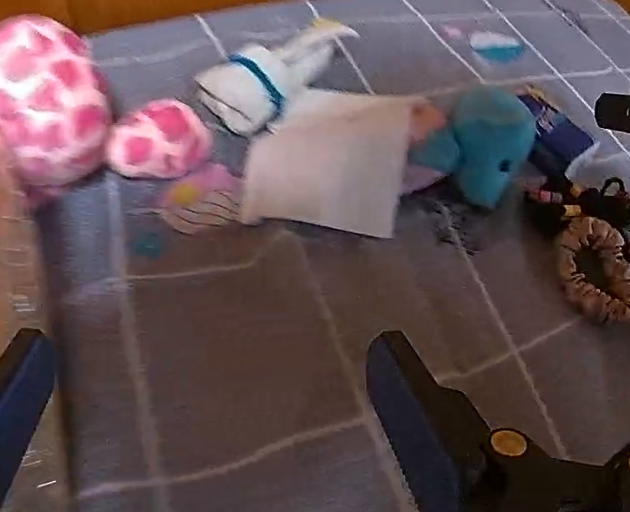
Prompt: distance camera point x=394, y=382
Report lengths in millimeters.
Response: 93 millimeters

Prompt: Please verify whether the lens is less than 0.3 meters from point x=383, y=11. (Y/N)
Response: N

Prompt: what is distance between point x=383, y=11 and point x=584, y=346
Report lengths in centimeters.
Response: 35.1 centimeters

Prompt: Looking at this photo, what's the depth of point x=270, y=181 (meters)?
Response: 0.295 meters

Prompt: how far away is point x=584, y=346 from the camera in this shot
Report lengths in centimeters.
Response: 26.2 centimeters

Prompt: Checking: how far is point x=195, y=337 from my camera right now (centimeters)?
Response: 24.2 centimeters

